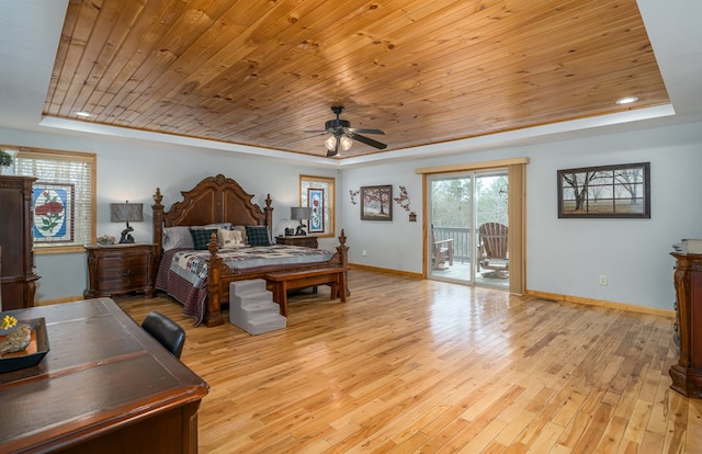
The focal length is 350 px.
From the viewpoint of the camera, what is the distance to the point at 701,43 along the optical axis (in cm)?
227

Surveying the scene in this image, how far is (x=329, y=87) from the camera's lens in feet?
11.4

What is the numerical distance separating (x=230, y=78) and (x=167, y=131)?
103 inches

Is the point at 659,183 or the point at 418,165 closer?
the point at 659,183

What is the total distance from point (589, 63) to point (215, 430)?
3.84 meters

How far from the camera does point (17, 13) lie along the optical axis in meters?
1.97

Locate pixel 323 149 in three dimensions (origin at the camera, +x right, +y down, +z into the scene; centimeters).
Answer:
(-53, -147, 673)

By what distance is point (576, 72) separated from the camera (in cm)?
309

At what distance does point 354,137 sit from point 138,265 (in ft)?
12.4

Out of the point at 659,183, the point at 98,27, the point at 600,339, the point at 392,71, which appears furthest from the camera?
the point at 659,183

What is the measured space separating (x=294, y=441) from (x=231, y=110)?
355cm

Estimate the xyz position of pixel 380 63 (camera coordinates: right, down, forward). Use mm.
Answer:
(238, -1342, 2900)

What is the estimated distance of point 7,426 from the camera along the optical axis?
2.72 ft

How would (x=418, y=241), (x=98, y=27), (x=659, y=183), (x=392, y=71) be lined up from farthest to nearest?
(x=418, y=241)
(x=659, y=183)
(x=392, y=71)
(x=98, y=27)

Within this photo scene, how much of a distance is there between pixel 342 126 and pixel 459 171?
3.19 metres

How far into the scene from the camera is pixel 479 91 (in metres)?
3.57

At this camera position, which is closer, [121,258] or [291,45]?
[291,45]

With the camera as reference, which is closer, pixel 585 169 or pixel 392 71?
pixel 392 71

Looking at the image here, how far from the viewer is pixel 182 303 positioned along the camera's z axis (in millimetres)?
4699

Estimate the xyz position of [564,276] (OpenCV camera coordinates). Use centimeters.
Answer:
(319, 75, 529)

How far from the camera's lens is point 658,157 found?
4.48m

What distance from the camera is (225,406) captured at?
93.7 inches

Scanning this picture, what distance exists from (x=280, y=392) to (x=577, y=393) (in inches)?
85.3
